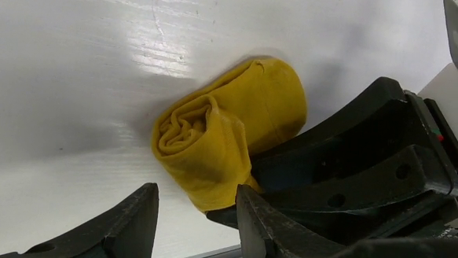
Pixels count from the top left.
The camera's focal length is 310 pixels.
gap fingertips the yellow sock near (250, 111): 6 cm
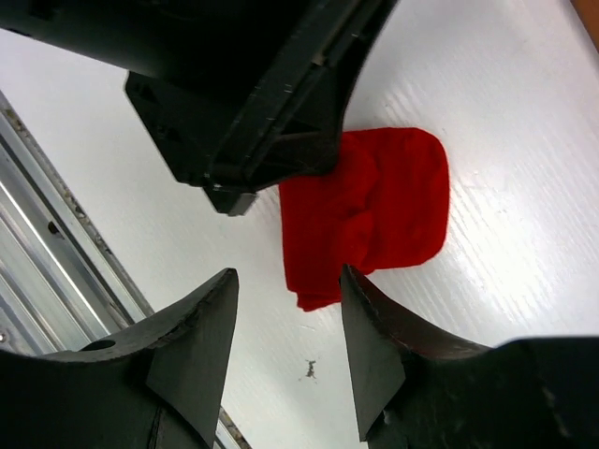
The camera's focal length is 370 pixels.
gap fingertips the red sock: 6 cm
